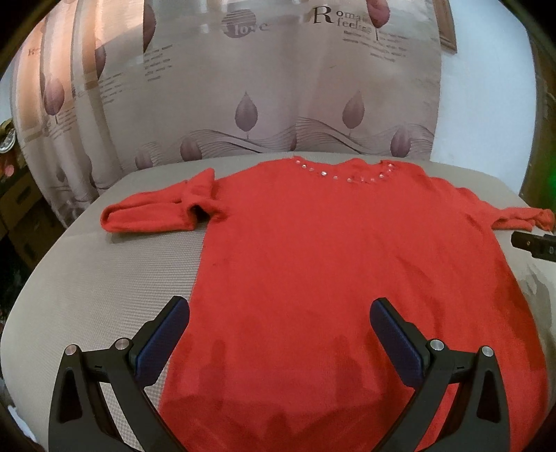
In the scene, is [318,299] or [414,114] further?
[414,114]

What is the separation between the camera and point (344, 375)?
0.112m

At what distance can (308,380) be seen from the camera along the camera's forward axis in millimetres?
112

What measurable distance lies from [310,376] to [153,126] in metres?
0.574

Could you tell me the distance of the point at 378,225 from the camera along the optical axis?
0.230 metres

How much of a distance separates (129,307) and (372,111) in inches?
21.08

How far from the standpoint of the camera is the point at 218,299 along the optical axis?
0.166m

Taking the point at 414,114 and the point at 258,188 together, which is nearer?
the point at 258,188

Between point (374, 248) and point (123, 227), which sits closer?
point (374, 248)

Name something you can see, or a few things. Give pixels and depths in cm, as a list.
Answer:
- red sweater [347, 264]: 18.9 cm
- worktop [104, 278]: 19.0 cm

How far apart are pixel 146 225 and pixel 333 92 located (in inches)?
16.18

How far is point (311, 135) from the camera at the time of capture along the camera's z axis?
42.8cm

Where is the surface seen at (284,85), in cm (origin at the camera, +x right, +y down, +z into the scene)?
(1.2, -31.8, 37.4)

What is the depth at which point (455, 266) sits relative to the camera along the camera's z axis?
0.167 metres

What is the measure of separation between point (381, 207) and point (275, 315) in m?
0.201

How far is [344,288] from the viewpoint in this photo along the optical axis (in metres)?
0.168

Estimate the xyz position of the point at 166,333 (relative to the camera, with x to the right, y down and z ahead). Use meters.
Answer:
(-0.051, 0.045, 0.081)

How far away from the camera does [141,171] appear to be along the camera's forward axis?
0.479 m
